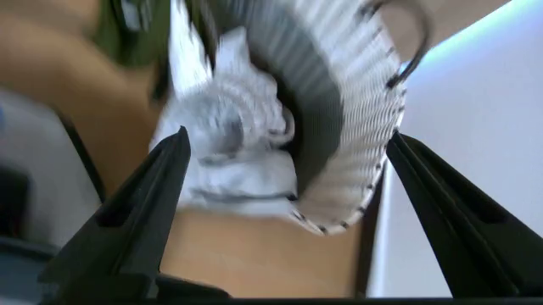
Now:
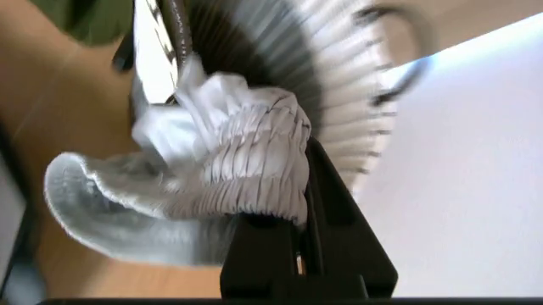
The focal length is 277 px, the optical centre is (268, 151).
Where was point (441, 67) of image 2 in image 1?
[446, 56]
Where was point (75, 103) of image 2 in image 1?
[121, 144]
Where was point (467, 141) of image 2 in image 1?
[488, 118]
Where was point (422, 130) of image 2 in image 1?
[441, 117]
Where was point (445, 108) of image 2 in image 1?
[459, 92]
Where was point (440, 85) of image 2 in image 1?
[449, 73]
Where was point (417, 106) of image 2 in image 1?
[431, 97]
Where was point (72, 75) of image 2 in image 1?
[117, 120]
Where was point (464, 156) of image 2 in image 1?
[489, 133]
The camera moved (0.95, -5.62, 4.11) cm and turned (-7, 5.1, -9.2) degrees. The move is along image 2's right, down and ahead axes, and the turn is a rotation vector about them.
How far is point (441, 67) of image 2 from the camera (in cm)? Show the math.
In image 1: (446, 56)
Lens distortion: small
Corrected for the turn = (446, 56) rotated by (7, -5.1, 9.2) degrees = (435, 51)
Disparity in y = 51 - 67 = -16 px
Pixels from centre = 51 - 151 = -100 px
Depth = (focal length * move down - pixels from centre * move ahead) / disparity = (277 * (-5.62) - (-100) * 4.11) / (-16) = (-1556.74 - (-411)) / (-16) = -1145.74 / (-16) = 71.6 cm
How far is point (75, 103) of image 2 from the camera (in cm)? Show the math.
In image 1: (121, 144)
Lens distortion: small
Corrected for the turn = (121, 144) rotated by (7, -5.1, 9.2) degrees = (91, 81)
Disparity in y = 81 - 103 = -22 px
Pixels from centre = 81 - 151 = -70 px
Depth = (focal length * move down - pixels from centre * move ahead) / disparity = (277 * (-5.62) - (-70) * 4.11) / (-22) = (-1556.74 - (-287.7)) / (-22) = -1269.04 / (-22) = 57.7 cm
